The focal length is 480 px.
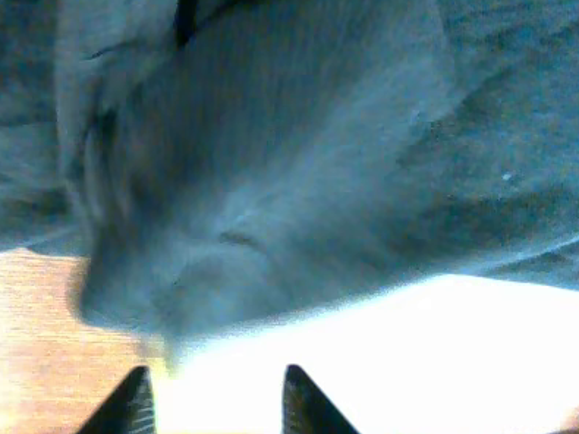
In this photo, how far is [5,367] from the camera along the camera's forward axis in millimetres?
227

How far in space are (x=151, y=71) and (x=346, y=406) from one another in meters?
0.290

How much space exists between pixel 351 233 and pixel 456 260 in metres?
0.052

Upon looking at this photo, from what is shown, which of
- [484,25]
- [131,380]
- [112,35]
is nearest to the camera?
[131,380]

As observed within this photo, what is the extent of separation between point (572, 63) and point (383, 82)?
78 millimetres

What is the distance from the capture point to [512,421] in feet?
1.467

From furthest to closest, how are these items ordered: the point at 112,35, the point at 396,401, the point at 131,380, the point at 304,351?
1. the point at 396,401
2. the point at 304,351
3. the point at 112,35
4. the point at 131,380

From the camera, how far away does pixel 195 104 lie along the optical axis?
13.7 centimetres

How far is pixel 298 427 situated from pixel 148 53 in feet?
0.347

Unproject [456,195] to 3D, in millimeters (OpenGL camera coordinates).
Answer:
(68, 9, -209)

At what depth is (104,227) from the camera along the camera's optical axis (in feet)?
0.490

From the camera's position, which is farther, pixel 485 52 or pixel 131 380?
pixel 485 52

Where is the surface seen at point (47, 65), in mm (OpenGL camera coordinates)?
(-67, 42, -124)

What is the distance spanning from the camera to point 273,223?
0.190 m

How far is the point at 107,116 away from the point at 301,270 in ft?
0.360

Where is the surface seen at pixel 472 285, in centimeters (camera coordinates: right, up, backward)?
(9.9, -3.8, -27.8)

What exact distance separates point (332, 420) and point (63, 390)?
0.237 meters

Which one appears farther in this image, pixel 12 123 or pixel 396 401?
pixel 396 401

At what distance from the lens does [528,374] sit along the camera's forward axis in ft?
1.250

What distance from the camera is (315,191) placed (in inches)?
7.31

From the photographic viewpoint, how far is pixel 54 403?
0.855 ft

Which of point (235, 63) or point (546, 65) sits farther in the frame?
point (546, 65)

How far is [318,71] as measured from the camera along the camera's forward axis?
0.471 ft
